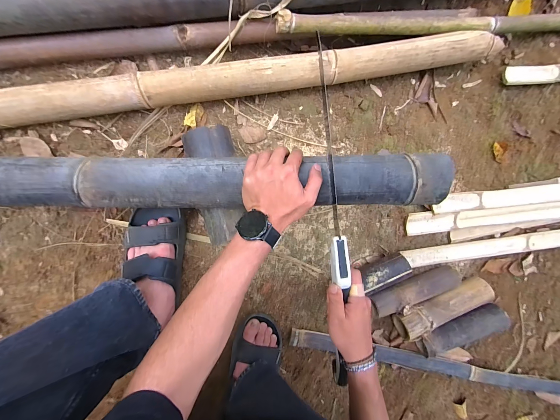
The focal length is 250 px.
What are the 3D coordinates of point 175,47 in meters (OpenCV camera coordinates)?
(-0.212, -0.330, 0.506)

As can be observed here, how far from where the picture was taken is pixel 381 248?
0.636 meters

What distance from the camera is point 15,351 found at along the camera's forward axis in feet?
0.838

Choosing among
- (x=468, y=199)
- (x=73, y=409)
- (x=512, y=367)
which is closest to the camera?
(x=73, y=409)

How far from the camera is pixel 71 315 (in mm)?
308

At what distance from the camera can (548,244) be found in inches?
27.03

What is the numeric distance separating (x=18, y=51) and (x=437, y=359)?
3.582 feet

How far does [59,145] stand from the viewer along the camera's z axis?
503 millimetres

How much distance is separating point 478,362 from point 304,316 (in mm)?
513

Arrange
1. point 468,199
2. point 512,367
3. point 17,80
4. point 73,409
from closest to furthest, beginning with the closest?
point 73,409 < point 17,80 < point 468,199 < point 512,367

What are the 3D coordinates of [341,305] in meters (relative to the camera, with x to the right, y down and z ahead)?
(0.090, 0.141, 0.366)

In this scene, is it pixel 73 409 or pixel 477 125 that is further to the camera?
pixel 477 125

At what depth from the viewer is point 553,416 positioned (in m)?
0.704

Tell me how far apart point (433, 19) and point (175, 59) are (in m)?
0.571

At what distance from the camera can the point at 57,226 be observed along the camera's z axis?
0.498 meters

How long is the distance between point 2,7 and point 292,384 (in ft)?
2.941

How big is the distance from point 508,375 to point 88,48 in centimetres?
120.6

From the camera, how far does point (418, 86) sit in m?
0.616

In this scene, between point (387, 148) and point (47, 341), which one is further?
point (387, 148)

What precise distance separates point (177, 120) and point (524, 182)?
0.919 metres

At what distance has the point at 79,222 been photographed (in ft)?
1.645

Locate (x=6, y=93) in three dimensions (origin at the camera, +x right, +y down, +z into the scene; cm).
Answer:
(-47.2, -20.1, 43.0)

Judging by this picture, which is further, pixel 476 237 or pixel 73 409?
pixel 476 237
